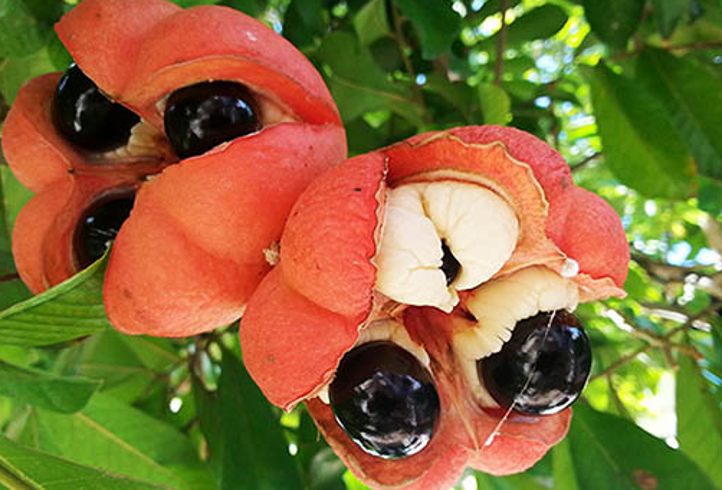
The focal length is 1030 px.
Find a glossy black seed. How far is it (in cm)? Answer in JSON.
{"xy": [384, 400], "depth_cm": 19.6}
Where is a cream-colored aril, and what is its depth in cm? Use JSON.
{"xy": [450, 224], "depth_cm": 19.2}
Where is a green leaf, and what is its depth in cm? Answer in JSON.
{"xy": [620, 457], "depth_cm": 27.6}
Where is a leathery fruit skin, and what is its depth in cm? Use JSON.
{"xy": [364, 313], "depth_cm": 18.3}
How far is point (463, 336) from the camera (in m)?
0.21
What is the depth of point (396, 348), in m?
0.20
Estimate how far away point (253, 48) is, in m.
0.20
